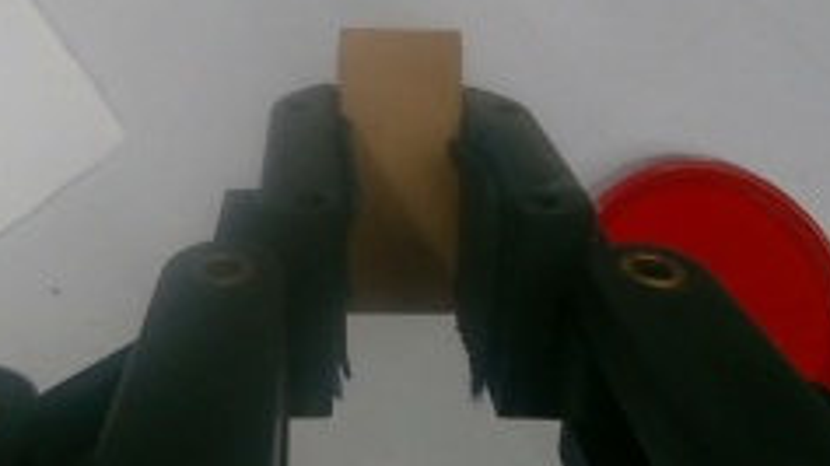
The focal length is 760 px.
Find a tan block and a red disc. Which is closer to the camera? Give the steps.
Tan block: pixel (397, 145), depth ≈ 10.1 cm
Red disc: pixel (733, 250), depth ≈ 20.0 cm
Depths: 10.1 < 20.0
Closer: tan block
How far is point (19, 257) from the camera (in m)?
0.199
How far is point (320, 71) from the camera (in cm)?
22.4
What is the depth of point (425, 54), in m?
0.103
